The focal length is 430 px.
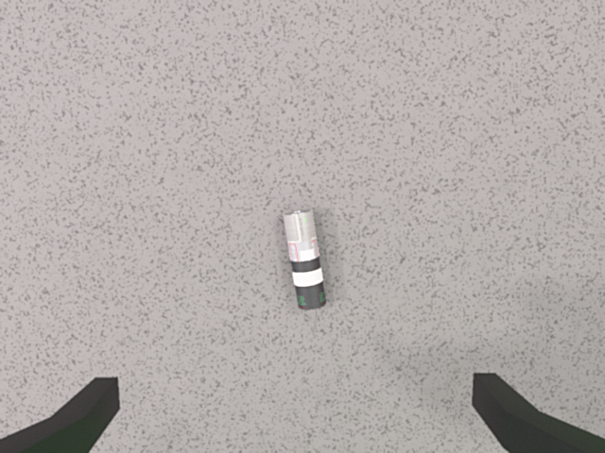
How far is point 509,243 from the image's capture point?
32.7cm

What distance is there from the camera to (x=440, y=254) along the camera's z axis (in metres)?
0.327

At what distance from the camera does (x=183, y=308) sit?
332mm

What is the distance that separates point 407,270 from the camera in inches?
12.95

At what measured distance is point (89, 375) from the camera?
339 millimetres

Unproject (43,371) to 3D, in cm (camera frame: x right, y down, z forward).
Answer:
(-20.2, 11.3, 33.8)

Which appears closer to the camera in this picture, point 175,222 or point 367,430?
point 175,222

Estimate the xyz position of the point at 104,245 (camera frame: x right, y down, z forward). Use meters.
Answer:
(-0.148, 0.014, 0.324)

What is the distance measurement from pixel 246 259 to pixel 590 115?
272 millimetres

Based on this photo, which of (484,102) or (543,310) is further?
(543,310)

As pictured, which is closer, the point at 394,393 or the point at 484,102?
the point at 484,102

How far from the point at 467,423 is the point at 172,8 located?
38.3 cm

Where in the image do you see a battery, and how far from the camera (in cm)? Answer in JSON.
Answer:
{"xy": [304, 259], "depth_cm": 30.6}

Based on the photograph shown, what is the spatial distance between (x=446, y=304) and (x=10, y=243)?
331 mm

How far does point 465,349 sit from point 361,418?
0.324 ft

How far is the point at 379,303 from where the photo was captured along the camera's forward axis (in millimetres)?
333

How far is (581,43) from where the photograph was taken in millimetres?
307

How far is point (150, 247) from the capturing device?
0.325 m
